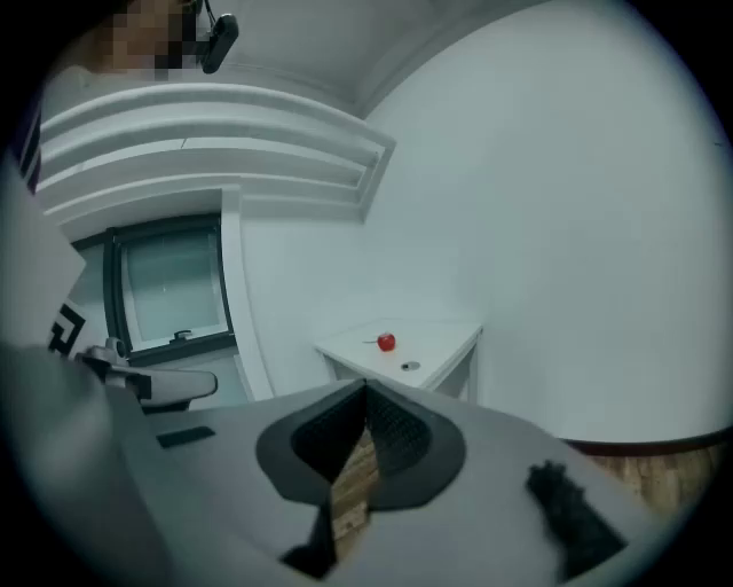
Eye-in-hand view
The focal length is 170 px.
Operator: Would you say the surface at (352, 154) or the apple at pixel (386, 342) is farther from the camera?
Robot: surface at (352, 154)
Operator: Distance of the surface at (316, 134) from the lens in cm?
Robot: 88
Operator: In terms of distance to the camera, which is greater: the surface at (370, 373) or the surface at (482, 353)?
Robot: surface at (482, 353)
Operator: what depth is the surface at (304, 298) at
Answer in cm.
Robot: 107
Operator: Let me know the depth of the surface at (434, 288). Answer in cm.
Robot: 101
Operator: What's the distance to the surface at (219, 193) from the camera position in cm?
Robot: 76
